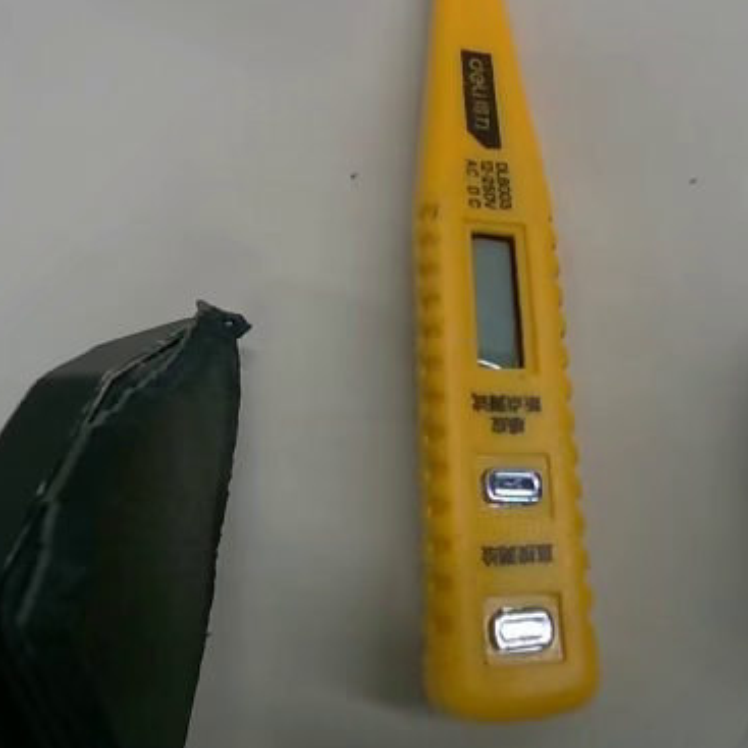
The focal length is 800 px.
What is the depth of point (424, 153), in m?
0.10
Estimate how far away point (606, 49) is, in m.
0.11
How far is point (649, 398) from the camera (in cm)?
9.8
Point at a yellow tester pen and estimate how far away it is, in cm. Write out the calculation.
Position in the image: (492, 339)
Edges: (416, 279), (557, 276)
Apparent size = √((557 − 416)² + (279 − 276)²) = 141 px
Actual size ≈ 1.7 cm
Depth = focal length × actual size ÷ apparent size = 800 × 1.7 ÷ 141 = 9.6 cm
